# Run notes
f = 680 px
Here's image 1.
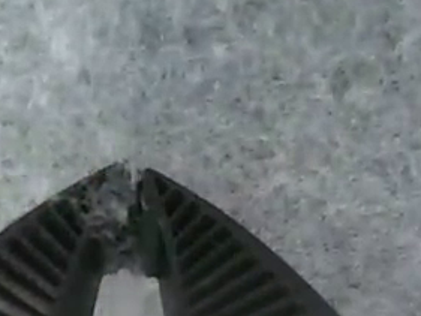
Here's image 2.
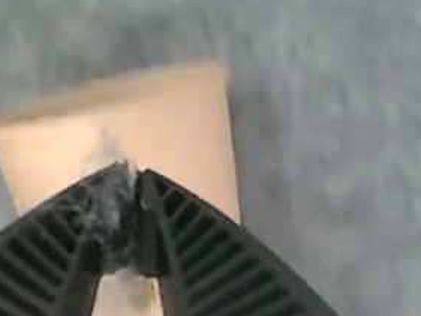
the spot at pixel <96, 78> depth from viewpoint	9.4in
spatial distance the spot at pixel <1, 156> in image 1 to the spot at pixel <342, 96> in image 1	2.7in
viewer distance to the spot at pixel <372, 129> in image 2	9.8in
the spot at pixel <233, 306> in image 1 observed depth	4.0in
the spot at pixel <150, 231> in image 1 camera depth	4.7in
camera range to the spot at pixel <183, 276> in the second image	4.2in
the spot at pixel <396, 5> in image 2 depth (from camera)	9.6in
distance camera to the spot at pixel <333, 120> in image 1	5.4in
